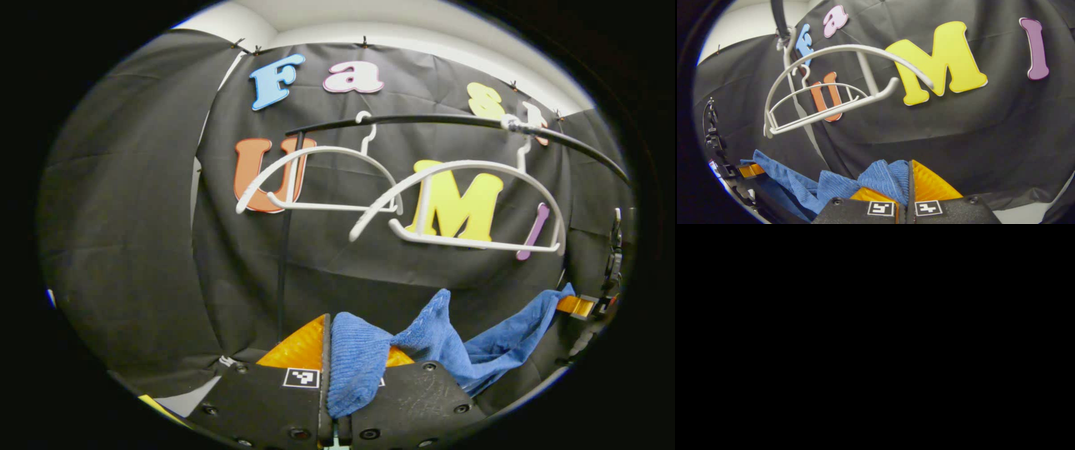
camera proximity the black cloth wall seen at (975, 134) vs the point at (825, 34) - the black cloth wall seen at (975, 134)
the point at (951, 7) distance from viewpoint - 35.6 centimetres
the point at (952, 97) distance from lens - 48.3 centimetres
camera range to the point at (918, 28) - 46.7 centimetres
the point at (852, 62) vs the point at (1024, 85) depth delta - 38.8 centimetres
